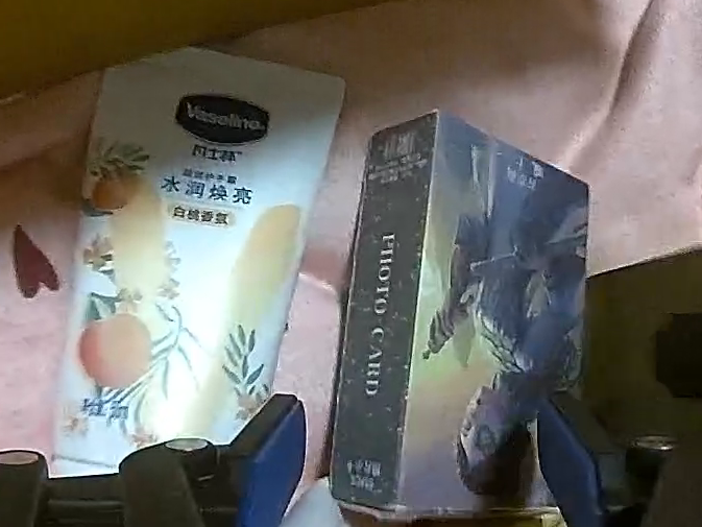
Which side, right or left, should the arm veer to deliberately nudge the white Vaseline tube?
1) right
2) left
2) left
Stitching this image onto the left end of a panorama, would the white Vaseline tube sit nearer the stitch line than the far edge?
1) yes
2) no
2) no
